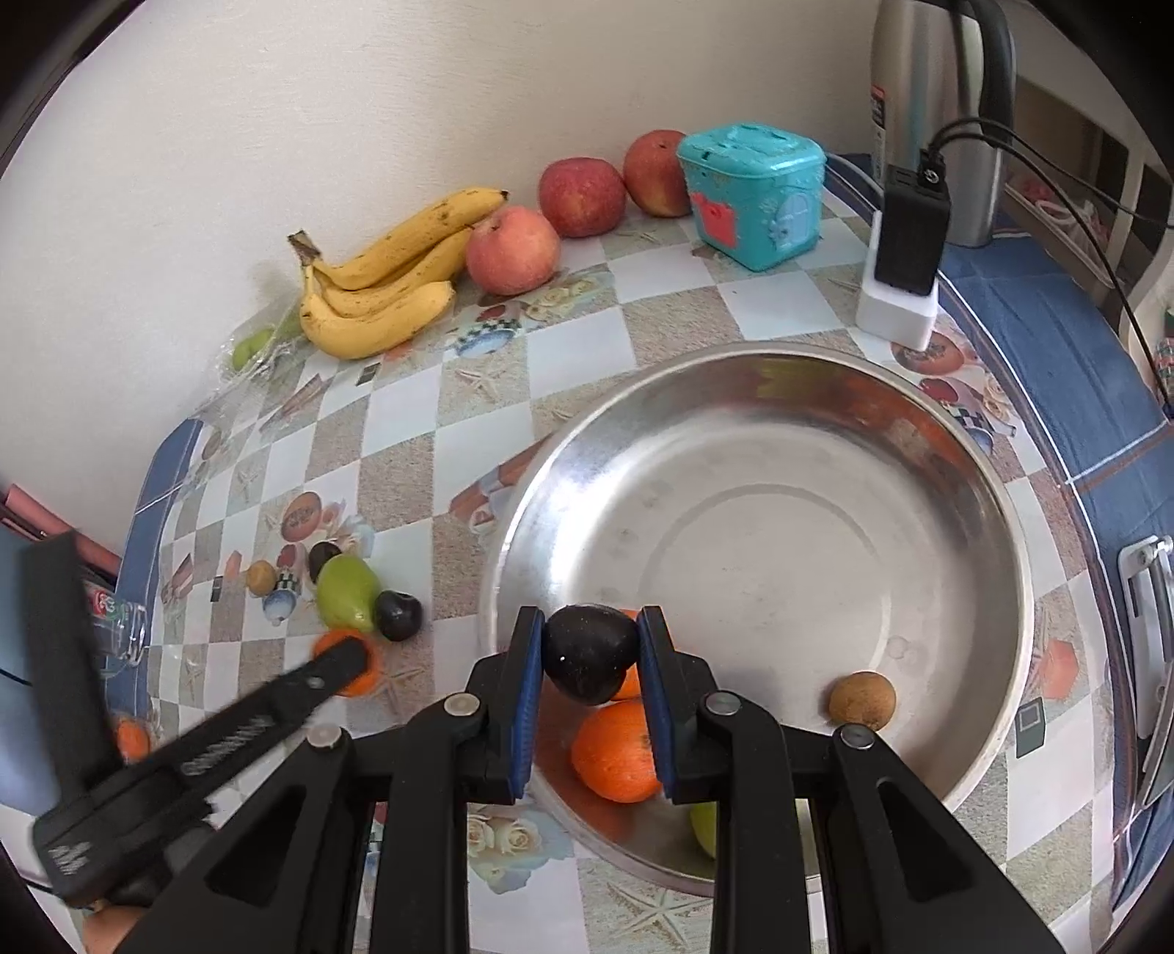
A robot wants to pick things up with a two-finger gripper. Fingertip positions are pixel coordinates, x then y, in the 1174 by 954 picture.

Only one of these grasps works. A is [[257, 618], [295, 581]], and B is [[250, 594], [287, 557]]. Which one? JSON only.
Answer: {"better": "B", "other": "misses"}

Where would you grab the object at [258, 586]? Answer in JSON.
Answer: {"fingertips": [[260, 611], [277, 551]]}

